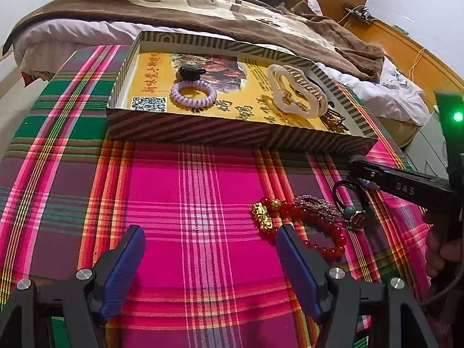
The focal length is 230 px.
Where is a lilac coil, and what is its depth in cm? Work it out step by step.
Position in the image: (199, 85)
Edge pixels: (170, 94), (216, 93)
Apparent size = √((216 − 170)² + (94 − 93)²) = 46 px
Actual size ≈ 5.3 cm
Depth = focal length × actual size ÷ apparent size = 230 × 5.3 ÷ 46 = 26.5 cm
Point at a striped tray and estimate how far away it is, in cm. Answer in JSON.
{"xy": [131, 124], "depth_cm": 18.2}
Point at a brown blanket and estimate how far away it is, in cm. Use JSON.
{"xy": [152, 1], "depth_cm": 72.0}
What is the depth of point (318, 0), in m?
1.52
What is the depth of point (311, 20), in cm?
149.0
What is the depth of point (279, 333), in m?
0.12
